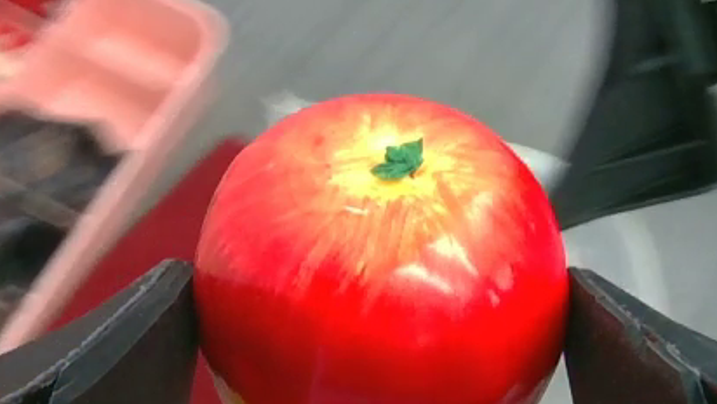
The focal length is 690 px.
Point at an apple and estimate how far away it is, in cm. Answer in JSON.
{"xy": [381, 288], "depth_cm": 10.9}
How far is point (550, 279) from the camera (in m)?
0.12
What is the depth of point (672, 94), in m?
0.28
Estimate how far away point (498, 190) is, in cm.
12.3
